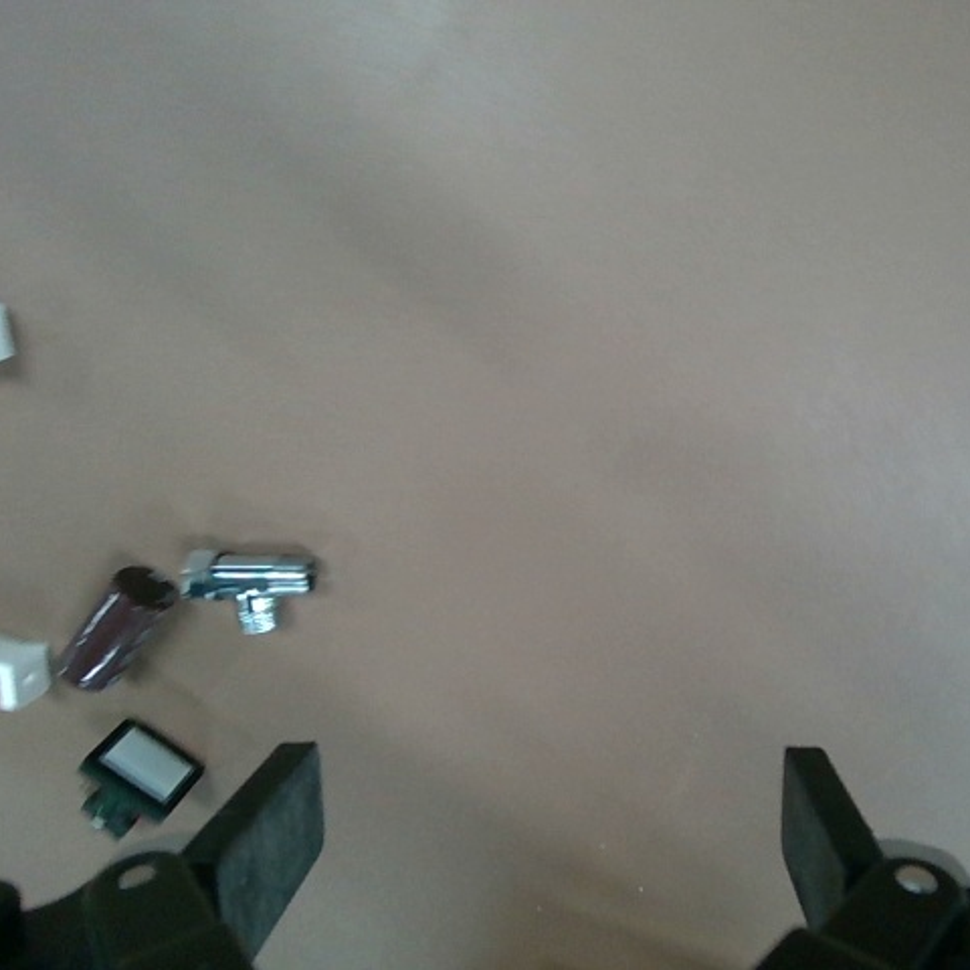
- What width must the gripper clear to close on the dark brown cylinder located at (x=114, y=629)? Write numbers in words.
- Three centimetres.
